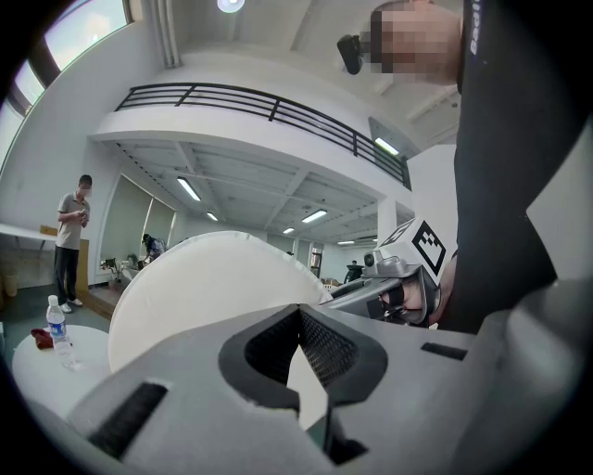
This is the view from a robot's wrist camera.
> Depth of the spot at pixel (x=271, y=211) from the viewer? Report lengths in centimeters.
413.7 cm.
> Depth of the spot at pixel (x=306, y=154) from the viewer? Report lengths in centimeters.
160.4 cm.
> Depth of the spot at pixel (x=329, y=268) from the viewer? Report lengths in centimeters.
488.1 cm.
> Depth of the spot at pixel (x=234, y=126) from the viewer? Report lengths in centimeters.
134.5 cm.
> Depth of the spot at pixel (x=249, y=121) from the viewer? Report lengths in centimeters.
140.7 cm.
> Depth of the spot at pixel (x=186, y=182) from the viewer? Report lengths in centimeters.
222.6 cm.
